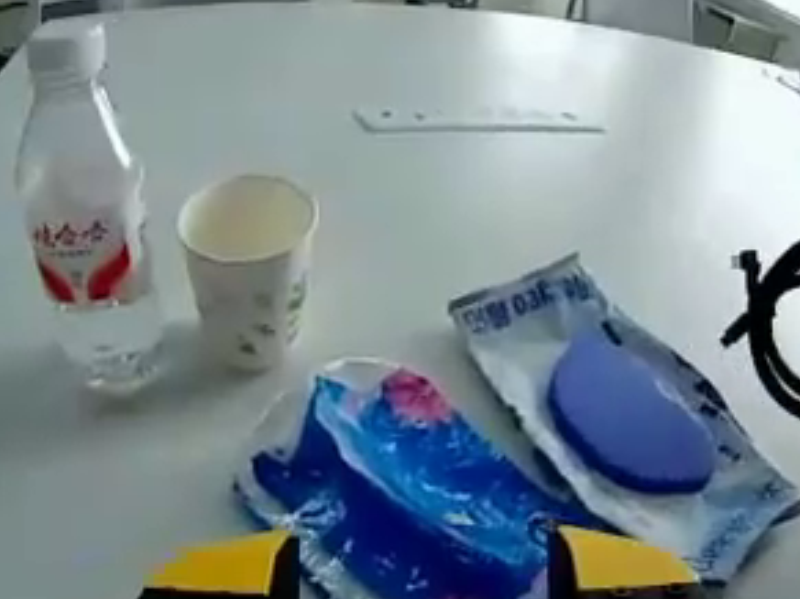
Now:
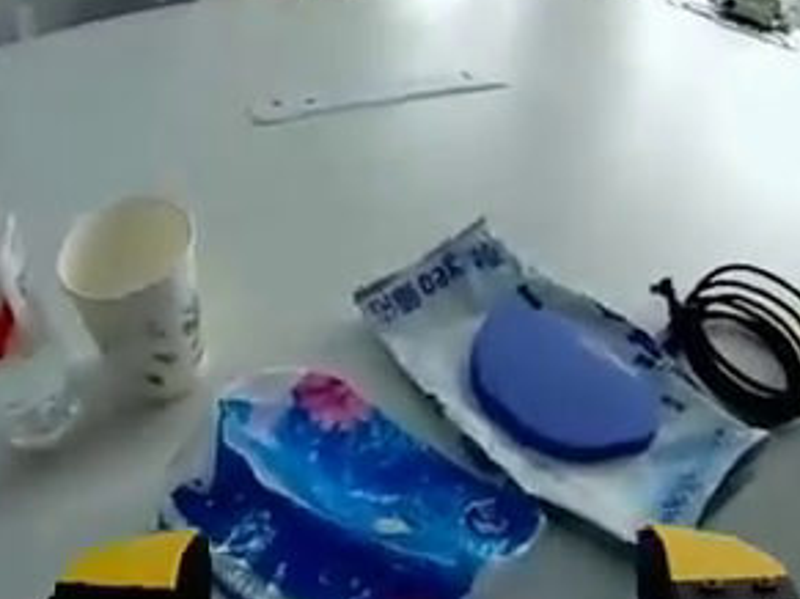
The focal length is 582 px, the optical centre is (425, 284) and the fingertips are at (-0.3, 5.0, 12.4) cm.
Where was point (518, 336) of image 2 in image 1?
[595, 368]
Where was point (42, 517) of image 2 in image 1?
[111, 462]
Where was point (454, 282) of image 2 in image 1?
[545, 307]
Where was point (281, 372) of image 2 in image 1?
[374, 363]
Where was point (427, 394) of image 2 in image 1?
[508, 406]
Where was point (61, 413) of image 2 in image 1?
[145, 366]
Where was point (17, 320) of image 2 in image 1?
[132, 264]
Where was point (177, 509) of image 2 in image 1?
[254, 475]
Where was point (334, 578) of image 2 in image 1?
[397, 562]
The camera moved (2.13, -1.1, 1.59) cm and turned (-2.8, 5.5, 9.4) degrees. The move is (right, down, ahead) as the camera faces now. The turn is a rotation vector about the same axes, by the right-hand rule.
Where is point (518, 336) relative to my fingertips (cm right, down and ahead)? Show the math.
Same point in image 1: (595, 368)
Lens distortion: too large to triangulate
Depth ≈ 31.1 cm
Right of the camera = (x - centre x) × depth / focal length = (518 - 425) × 31.1 / 582 = 5.0 cm
Down from the camera = (y - centre y) × depth / focal length = (336 - 284) × 31.1 / 582 = 2.8 cm
Offset = (right, down, depth) - fingertips = (5.0, 2.8, 31.1) - (-0.3, 5.0, 12.4) = (5.3, -2.2, 18.7) cm
Between the fingers? no
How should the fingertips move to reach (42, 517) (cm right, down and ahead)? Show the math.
Same point in image 1: (111, 462)
Lens distortion: too large to triangulate
Depth ≈ 20.6 cm
Right of the camera ≈ -17.3 cm
Down from the camera ≈ 10.6 cm
Offset = (right, down, depth) - fingertips = (-17.3, 10.6, 20.6) - (-0.3, 5.0, 12.4) = (-17.0, 5.6, 8.2) cm
Between the fingers? no
